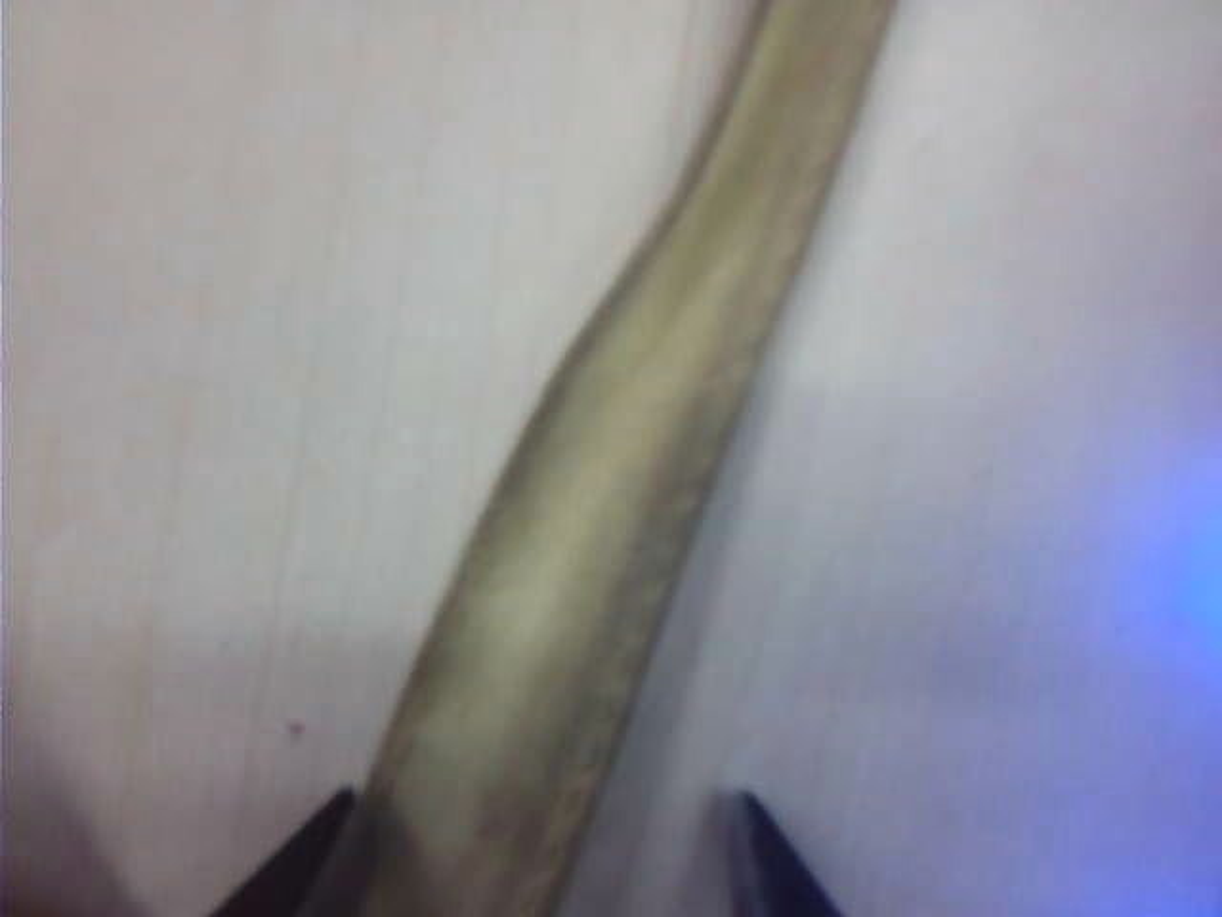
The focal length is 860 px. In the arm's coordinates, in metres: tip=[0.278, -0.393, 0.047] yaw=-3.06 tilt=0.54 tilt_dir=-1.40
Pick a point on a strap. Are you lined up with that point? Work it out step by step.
Strap: pixel (631, 440)
Going straight down, the gripper lands at: (544, 803)
Offset right in the picture: about 0.009 m
Offset up in the picture: about 0.040 m
Picture right, in the arm's axes = (cos(yaw), sin(yaw)) = (cos(-3.06), sin(-3.06)) = (-0.997, -0.082)
Picture up, in the arm's axes = (-sin(yaw), cos(yaw)) = (0.082, -0.997)
Move = offset right * picture right + offset up * picture up = 0.009 * (-0.997, -0.082) + 0.040 * (0.082, -0.997) = (-0.006, -0.041) m
New position = tip + move = (0.278, -0.393) + (-0.006, -0.041) = (0.272, -0.434) m
Length of the move = sqrt((-0.006)^2 + (-0.041)^2) = 0.041 m
Lined up (within 0.02 m)? 0.041 >= 0.02, so no
